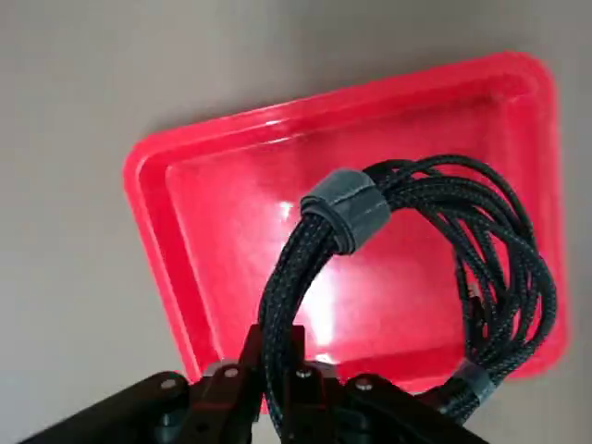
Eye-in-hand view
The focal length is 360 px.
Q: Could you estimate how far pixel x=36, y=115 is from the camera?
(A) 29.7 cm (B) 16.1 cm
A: A
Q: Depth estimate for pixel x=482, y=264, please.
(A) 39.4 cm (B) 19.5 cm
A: B
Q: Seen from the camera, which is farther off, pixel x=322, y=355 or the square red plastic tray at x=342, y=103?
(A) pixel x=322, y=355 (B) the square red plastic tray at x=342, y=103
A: A
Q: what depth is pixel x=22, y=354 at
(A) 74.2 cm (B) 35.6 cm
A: B
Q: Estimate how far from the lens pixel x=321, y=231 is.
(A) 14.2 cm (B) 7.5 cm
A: A
